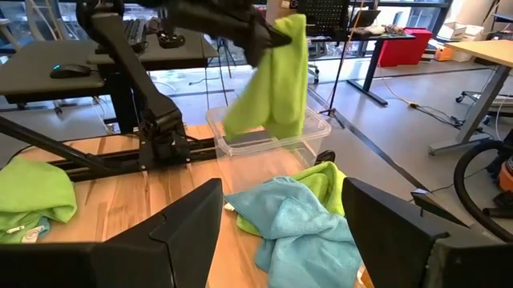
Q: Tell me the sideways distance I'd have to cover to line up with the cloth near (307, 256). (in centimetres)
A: 7.1 cm right or so.
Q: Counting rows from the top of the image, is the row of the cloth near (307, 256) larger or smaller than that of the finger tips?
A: The row number is larger for the cloth near (307, 256).
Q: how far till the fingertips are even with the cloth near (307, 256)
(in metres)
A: That'd be 0.268 m.
